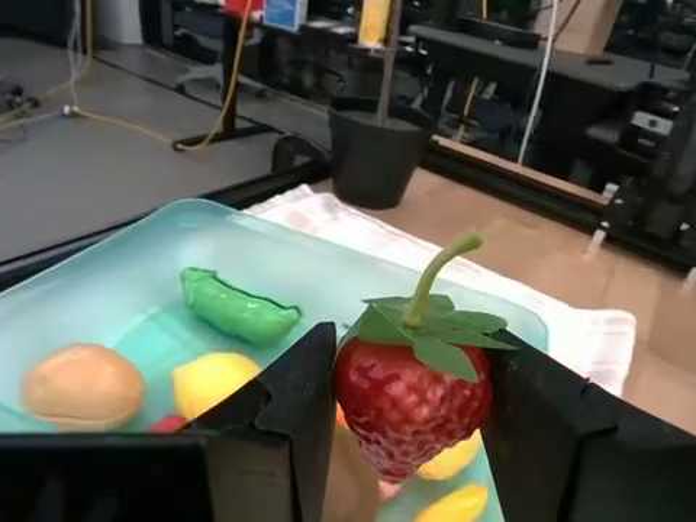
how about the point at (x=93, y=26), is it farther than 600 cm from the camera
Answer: no
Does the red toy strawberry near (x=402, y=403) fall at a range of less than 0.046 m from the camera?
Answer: no
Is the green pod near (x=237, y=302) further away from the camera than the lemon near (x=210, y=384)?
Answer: yes
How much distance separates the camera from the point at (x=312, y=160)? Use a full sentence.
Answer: The camera sees the point at (x=312, y=160) at a depth of 57.5 cm.
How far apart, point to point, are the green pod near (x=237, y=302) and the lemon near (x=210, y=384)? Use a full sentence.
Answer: The direct distance between the green pod near (x=237, y=302) and the lemon near (x=210, y=384) works out to 7.9 cm.
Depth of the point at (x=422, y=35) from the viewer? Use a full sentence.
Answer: Relative to the camera, the point at (x=422, y=35) sits at a depth of 99.6 cm.
